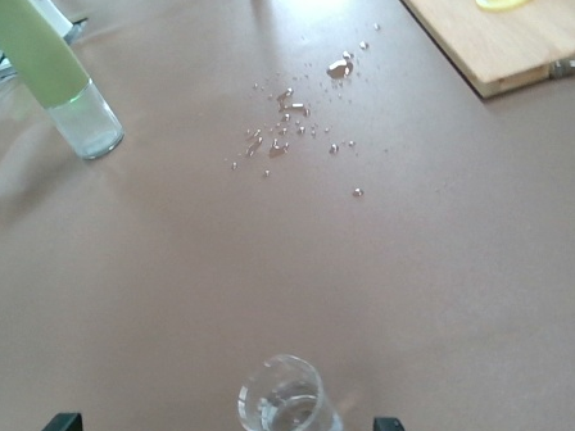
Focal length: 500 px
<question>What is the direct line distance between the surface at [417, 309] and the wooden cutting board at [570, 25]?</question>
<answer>34.1 centimetres</answer>
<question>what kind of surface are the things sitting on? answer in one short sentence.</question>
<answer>they're on a smooth, plain brownish surface.</answer>
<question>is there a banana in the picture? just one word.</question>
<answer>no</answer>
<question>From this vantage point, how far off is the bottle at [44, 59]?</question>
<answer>57.6 centimetres</answer>
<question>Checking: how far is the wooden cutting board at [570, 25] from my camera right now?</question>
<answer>49.6 centimetres</answer>
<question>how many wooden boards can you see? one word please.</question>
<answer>one</answer>
